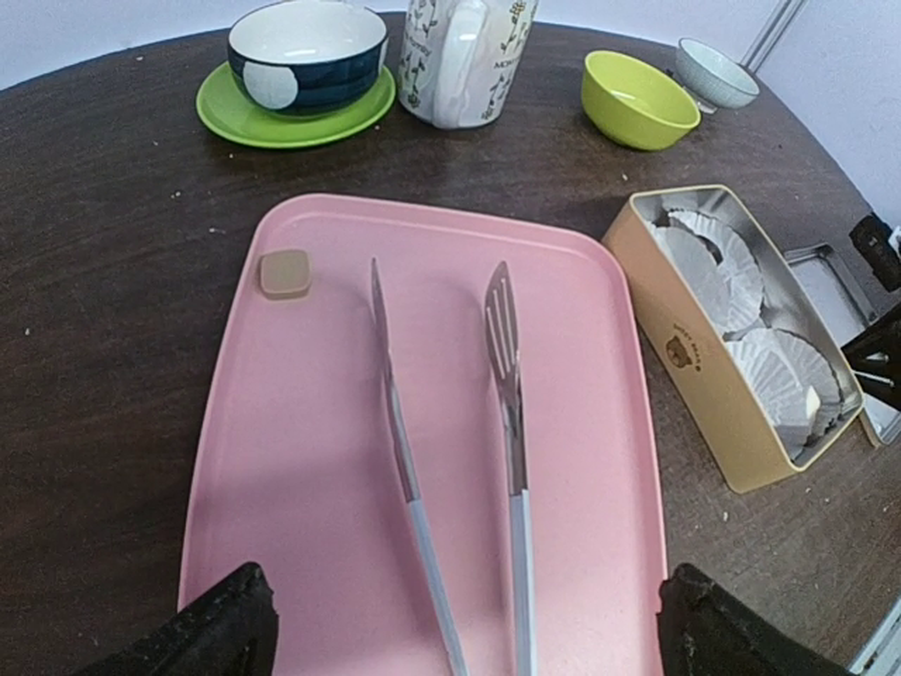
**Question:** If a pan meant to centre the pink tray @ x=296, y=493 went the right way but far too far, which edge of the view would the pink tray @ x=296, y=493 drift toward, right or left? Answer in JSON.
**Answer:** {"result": "right"}

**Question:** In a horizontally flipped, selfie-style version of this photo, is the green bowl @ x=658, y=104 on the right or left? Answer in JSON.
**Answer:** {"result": "left"}

